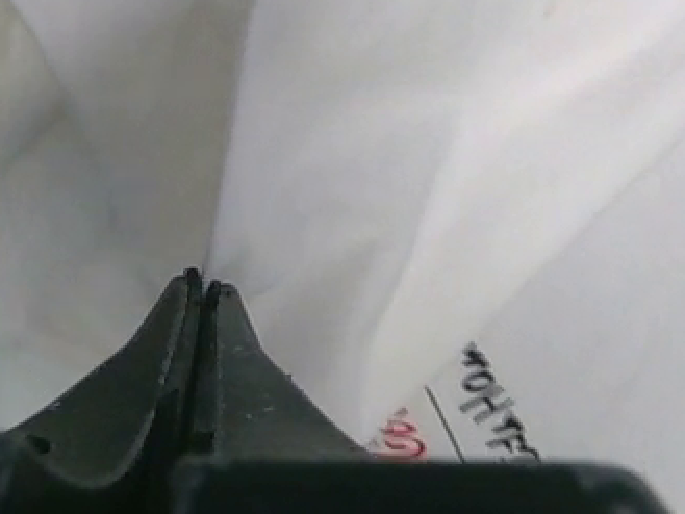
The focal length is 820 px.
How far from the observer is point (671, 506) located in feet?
0.924

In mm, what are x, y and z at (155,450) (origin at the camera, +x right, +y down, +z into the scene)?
(-17, 18, 75)

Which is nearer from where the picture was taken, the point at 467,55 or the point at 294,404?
the point at 294,404

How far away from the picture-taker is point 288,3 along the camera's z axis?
19.2 centimetres

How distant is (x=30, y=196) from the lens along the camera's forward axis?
0.183 meters

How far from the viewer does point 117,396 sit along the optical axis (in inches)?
3.51

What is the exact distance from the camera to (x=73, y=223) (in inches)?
7.43

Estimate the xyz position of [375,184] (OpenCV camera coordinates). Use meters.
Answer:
(0.008, -0.019, 0.209)

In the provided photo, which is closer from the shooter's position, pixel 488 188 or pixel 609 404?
pixel 488 188

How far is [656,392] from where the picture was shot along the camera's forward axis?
0.874ft

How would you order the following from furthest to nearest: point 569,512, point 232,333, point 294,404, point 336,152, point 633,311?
point 633,311
point 336,152
point 232,333
point 294,404
point 569,512

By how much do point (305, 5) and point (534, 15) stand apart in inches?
2.34

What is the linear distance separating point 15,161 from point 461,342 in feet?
0.418

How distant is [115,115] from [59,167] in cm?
1.8

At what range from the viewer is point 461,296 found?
0.226m

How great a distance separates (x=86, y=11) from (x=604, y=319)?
171 mm

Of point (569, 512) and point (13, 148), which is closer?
point (569, 512)

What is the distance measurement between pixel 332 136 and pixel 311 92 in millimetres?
12

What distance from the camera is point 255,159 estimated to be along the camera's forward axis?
0.655 ft

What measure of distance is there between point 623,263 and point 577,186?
34 millimetres

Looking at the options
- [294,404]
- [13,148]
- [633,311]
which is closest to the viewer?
[294,404]

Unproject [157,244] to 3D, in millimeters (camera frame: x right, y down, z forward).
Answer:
(-46, -3, 199)

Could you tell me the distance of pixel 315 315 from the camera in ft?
0.697
